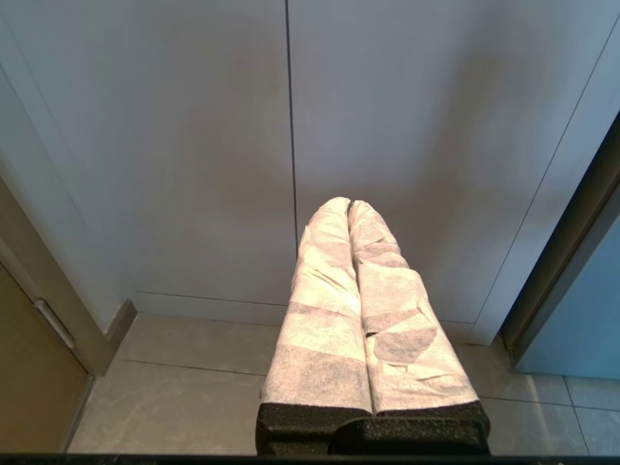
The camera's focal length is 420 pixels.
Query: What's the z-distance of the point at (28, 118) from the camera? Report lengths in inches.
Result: 30.6
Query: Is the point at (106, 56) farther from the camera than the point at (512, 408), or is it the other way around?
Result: point at (512, 408)
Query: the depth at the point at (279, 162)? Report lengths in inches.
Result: 32.1
